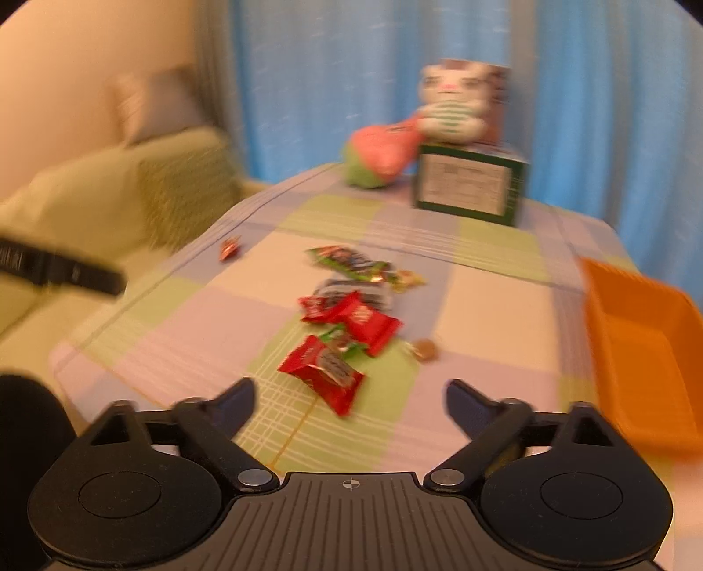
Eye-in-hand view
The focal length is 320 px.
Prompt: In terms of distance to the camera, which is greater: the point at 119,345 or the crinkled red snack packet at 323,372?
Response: The point at 119,345.

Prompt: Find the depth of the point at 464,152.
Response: 0.505 m.

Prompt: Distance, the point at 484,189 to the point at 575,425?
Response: 0.547 m.

